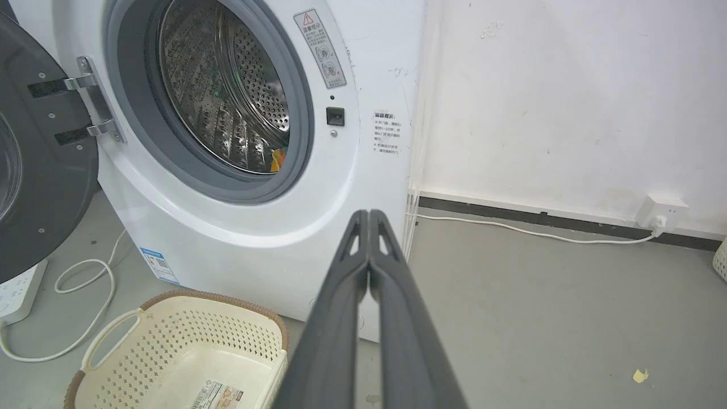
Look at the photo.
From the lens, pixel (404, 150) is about 320 mm away.
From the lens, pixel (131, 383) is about 478 mm away.
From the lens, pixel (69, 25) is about 378 mm away.
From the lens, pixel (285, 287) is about 545 mm away.
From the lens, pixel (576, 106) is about 697 mm away.
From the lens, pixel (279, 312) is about 609 mm away.
